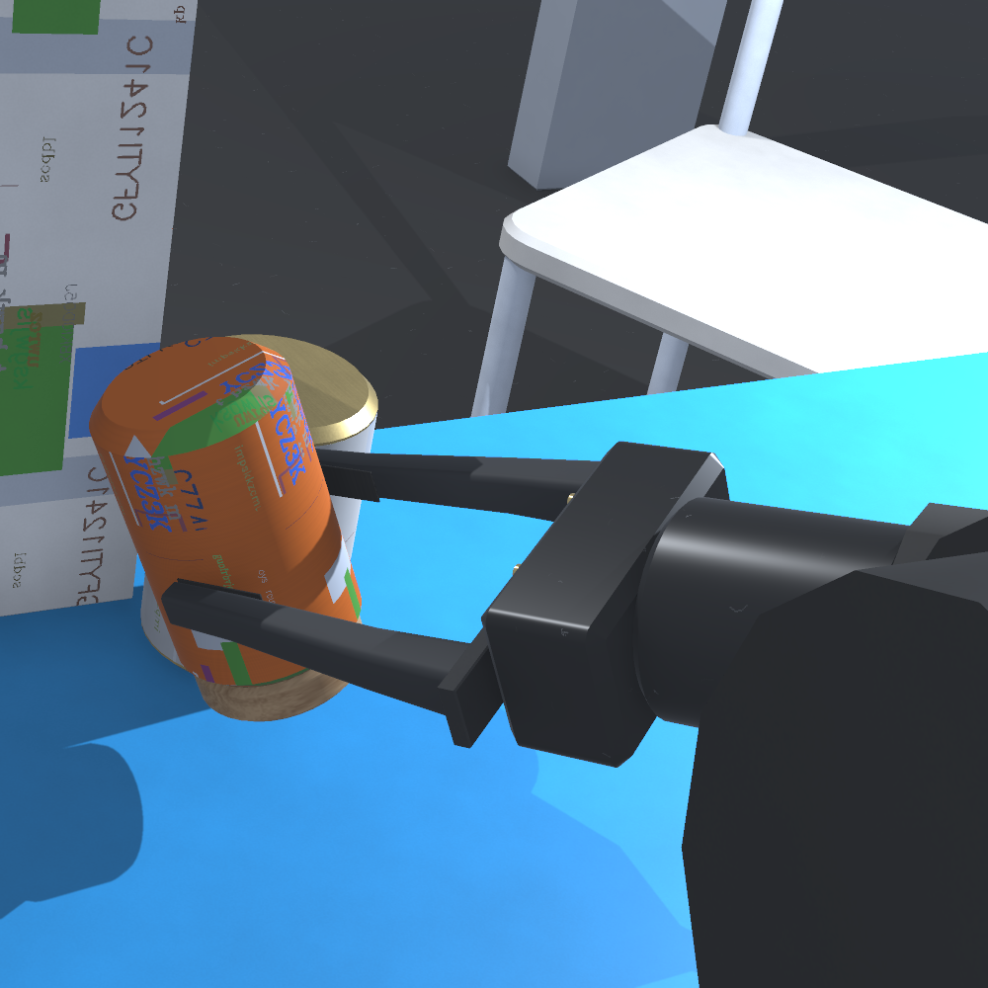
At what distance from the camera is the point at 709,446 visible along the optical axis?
0.902m

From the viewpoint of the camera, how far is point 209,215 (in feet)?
8.161

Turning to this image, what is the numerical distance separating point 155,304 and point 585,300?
6.133ft

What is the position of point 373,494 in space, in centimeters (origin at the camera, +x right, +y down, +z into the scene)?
(-3.9, 0.0, 60.3)

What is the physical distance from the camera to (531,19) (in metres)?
3.512

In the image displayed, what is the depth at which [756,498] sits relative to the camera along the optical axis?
86.7cm

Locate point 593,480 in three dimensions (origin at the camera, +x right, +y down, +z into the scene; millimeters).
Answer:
(29, -4, 534)

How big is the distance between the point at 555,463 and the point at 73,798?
19.5 centimetres

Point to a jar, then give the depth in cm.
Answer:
(227, 507), 55.4 cm

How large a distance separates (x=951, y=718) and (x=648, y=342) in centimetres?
220.5

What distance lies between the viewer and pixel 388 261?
2.473 meters

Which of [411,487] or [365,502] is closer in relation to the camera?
[411,487]

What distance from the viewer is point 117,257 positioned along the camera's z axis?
625mm

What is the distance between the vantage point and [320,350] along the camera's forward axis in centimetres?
67.3

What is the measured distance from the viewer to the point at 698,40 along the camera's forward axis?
109.64 inches

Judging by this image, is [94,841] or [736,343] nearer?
[94,841]

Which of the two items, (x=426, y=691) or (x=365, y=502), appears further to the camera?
(x=365, y=502)

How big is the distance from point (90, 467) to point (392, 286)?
1764 millimetres
